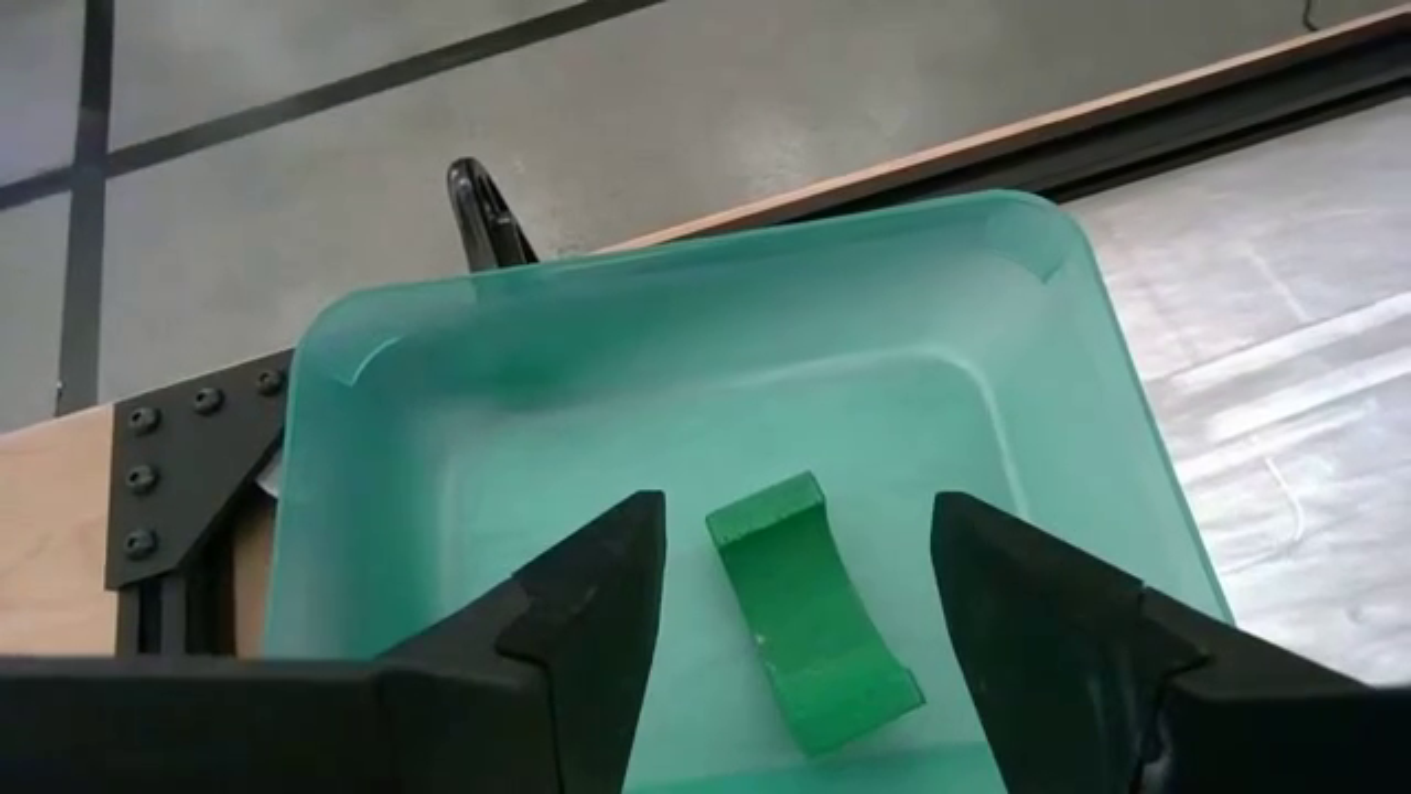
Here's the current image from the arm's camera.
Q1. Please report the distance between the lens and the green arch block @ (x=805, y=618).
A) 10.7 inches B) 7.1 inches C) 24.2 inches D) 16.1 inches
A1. B) 7.1 inches

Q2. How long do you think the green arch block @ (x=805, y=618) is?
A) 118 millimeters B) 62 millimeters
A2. B) 62 millimeters

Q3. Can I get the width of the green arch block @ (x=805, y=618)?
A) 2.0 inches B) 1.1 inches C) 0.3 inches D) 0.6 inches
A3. B) 1.1 inches

